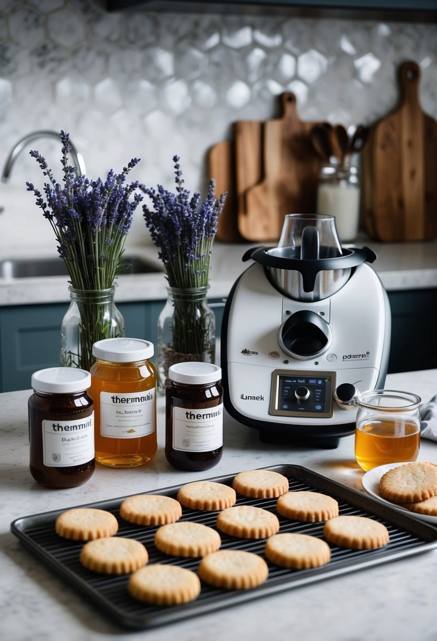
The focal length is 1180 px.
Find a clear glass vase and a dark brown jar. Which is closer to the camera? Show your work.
Clear glass vase: pixel (184, 331), depth ~ 183.8 cm
Dark brown jar: pixel (61, 427), depth ~ 148.8 cm
Comparison: 148.8 < 183.8
Closer to the camera: dark brown jar
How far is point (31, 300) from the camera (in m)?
2.539
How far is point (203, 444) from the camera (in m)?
1.573
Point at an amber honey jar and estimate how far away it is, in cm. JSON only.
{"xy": [124, 402], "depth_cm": 156.7}
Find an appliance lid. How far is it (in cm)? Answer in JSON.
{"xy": [308, 264], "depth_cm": 167.7}
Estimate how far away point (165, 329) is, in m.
1.861
